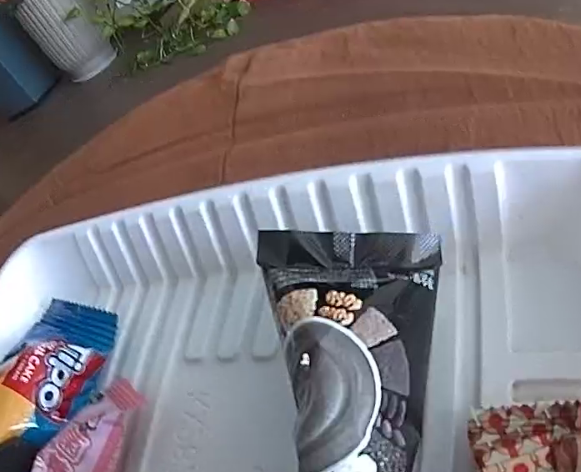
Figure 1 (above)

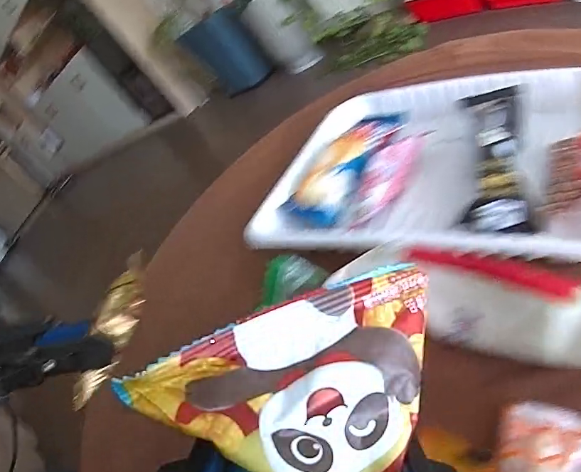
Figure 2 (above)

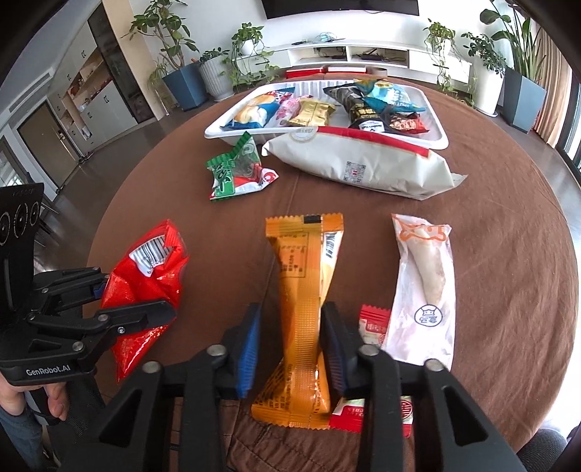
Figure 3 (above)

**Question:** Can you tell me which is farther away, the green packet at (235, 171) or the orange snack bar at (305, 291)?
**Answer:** the green packet

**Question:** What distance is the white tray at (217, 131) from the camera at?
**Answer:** 24.8cm

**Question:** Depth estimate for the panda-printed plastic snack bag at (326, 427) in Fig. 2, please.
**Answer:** 8.0cm

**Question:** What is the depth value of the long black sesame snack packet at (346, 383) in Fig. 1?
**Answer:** 8.8cm

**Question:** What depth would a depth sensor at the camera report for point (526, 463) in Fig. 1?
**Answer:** 9.8cm

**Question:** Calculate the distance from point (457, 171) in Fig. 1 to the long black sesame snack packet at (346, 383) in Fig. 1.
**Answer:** 8.6cm

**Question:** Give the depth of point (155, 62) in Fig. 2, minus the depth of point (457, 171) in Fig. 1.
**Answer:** 270.7cm

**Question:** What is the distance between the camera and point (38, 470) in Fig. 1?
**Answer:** 14.0cm

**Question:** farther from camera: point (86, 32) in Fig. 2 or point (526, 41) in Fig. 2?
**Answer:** point (86, 32) in Fig. 2

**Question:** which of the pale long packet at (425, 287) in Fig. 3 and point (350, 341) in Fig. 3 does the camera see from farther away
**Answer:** the pale long packet at (425, 287) in Fig. 3

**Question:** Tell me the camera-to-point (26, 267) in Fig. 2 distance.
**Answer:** 340.6cm

